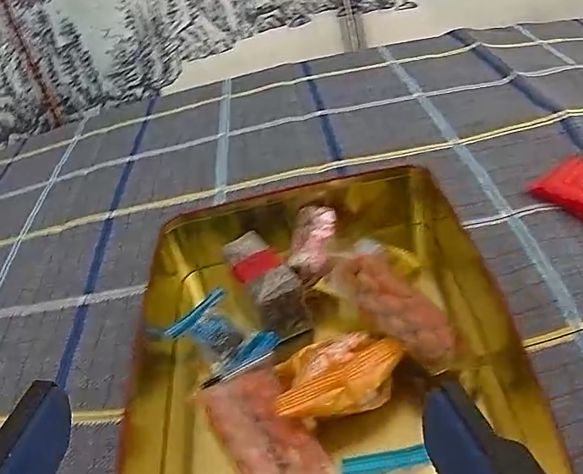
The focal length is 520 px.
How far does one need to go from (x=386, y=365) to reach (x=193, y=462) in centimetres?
10.9

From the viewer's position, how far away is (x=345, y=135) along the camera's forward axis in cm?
47.9

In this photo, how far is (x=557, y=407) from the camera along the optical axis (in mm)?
225

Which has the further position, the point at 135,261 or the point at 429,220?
the point at 135,261

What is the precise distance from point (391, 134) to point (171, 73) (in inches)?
17.60

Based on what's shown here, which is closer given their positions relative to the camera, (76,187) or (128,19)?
(76,187)

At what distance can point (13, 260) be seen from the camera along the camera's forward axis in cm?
43.5

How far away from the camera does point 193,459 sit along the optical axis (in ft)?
0.806

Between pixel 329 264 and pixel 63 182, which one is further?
pixel 63 182

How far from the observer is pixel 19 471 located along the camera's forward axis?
0.076 metres

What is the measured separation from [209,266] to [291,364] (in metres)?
0.120

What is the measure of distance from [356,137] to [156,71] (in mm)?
435

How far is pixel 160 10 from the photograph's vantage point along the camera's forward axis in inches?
28.02

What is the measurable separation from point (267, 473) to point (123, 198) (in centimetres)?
33.6

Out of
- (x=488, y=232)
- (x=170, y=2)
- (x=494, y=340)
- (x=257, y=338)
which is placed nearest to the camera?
(x=494, y=340)

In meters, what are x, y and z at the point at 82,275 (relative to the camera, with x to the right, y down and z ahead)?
(-0.167, 0.031, 0.392)

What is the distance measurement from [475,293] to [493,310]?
0.030m

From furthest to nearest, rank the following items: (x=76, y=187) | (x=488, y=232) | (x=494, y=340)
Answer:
1. (x=76, y=187)
2. (x=488, y=232)
3. (x=494, y=340)

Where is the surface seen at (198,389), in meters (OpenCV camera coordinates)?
(-0.047, 0.078, 0.256)

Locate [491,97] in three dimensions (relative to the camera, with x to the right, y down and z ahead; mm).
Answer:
(204, -140, 487)

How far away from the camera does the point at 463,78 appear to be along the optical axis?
0.535 metres

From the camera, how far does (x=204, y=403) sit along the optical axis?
0.812 ft

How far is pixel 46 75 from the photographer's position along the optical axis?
0.734 meters
